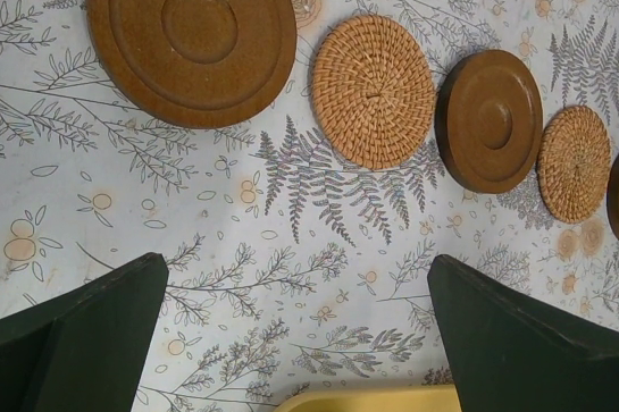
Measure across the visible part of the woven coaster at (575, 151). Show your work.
Actual size ≈ 10.4 cm
Edges: (574, 107), (574, 221)
Apparent size = 221 − 107 = 114 px
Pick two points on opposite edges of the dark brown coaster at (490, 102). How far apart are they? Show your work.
Actual size ≈ 10.5 cm
Edges: (488, 51), (488, 192)
Apparent size = 192 − 51 = 141 px
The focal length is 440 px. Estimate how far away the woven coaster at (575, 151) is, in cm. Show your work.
Distance from the camera = focal length × actual size ÷ apparent size = 440 × 10.4 ÷ 114 = 40.1 cm
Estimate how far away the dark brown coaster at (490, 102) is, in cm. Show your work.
Distance from the camera = focal length × actual size ÷ apparent size = 440 × 10.5 ÷ 141 = 32.8 cm
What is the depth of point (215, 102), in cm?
23.5
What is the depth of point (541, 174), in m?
0.377
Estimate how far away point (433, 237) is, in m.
0.329
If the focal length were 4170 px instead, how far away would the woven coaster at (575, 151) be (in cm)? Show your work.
Distance from the camera = focal length × actual size ÷ apparent size = 4170 × 10.4 ÷ 114 = 380.4 cm
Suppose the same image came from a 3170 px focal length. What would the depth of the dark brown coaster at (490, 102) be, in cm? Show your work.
Distance from the camera = focal length × actual size ÷ apparent size = 3170 × 10.5 ÷ 141 = 236.1 cm
